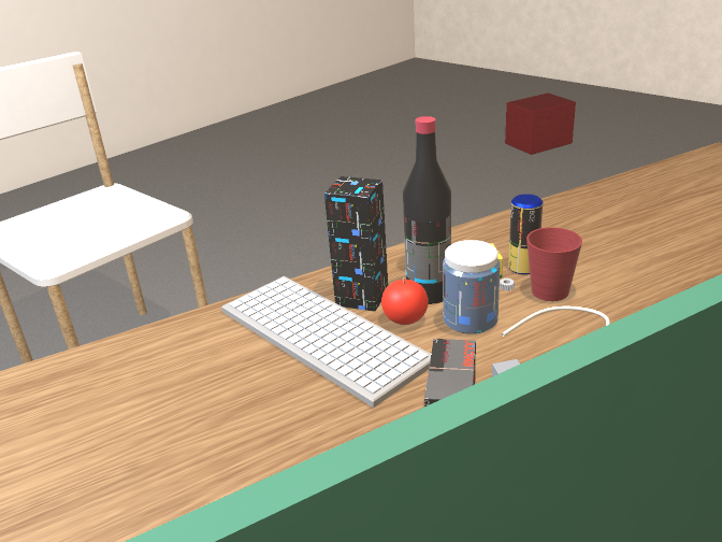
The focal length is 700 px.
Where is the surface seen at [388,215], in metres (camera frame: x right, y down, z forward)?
(0.116, -0.232, 2.936)

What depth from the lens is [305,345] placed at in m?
1.048

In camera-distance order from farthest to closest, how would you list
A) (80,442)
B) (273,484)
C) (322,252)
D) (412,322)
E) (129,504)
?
(322,252), (412,322), (80,442), (129,504), (273,484)

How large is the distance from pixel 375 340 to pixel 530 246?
29.2cm

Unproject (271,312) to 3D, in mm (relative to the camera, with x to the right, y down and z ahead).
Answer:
(-143, 66, 1135)

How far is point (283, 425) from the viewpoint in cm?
92.6

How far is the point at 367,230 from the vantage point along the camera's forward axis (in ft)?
3.521

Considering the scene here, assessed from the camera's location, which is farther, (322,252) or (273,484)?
(322,252)

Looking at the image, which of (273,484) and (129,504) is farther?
(129,504)

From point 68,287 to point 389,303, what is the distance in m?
1.857

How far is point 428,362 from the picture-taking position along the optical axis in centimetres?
99.7

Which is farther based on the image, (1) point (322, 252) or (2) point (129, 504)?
(1) point (322, 252)

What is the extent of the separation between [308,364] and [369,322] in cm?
12.6

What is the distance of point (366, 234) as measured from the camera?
1078mm

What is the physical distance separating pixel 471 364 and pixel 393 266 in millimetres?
420

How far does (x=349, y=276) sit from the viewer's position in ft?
3.703

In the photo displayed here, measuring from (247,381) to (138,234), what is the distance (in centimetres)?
97.4

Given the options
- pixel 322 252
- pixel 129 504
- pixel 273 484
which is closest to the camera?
pixel 273 484

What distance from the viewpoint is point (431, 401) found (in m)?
0.829

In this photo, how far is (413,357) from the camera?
1.004 m

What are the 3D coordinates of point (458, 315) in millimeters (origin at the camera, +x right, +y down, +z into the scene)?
(148, 68, 1057)

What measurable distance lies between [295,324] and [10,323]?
1.314 meters

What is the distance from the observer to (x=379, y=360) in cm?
100.6
